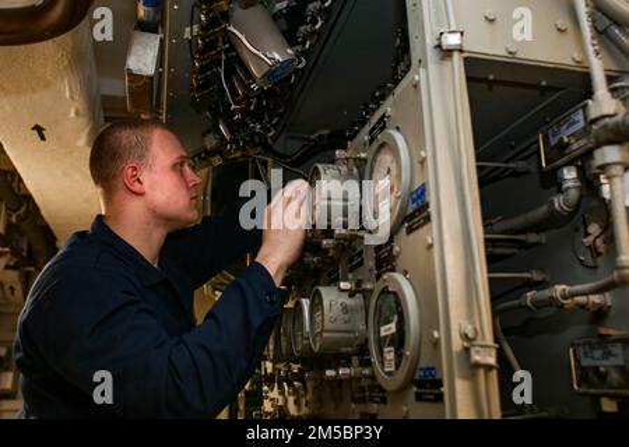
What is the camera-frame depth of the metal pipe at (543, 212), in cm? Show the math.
Edges: (491, 234), (576, 166)
Real size parallel to the image plane ~ 29.6 cm
Size in pixels = sqrt((576 - 491)**2 + (234 - 166)**2) = 109 px
Focal length ~ 530 px
Distance from the camera = focal length * real size / size in pixels = 530 * 29.6 / 109 = 143.9 cm
